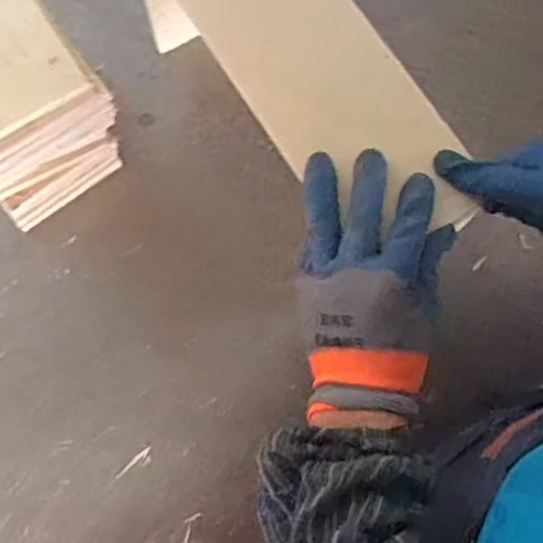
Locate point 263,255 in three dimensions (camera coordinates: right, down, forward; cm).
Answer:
(-0.8, -1.7, 69.4)

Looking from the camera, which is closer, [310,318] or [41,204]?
[310,318]

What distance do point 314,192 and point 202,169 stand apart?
9.54 inches

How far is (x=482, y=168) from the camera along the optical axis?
483 mm

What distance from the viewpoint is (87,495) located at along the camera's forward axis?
2.073ft

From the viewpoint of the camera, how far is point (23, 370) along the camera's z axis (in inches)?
25.68

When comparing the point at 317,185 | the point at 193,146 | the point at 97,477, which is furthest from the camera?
the point at 193,146

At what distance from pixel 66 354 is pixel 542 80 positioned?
57.1cm

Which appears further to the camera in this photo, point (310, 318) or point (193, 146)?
point (193, 146)

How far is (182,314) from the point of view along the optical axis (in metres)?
0.675

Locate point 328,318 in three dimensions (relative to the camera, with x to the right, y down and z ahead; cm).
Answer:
(3.9, 3.1, 46.9)

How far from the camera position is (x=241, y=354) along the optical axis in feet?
2.175

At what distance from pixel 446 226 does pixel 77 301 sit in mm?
358

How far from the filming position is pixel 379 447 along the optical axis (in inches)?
17.02

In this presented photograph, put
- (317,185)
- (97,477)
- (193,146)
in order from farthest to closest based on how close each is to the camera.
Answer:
(193,146) > (97,477) > (317,185)

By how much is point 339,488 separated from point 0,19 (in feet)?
1.415

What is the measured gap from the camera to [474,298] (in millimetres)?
686

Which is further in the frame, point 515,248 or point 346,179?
point 515,248

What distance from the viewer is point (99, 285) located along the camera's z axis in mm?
672

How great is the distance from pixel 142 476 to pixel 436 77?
0.505 m

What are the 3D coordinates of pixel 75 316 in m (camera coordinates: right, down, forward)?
(-0.185, 0.041, 0.662)

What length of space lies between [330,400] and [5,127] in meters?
0.313

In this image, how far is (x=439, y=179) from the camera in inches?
19.33
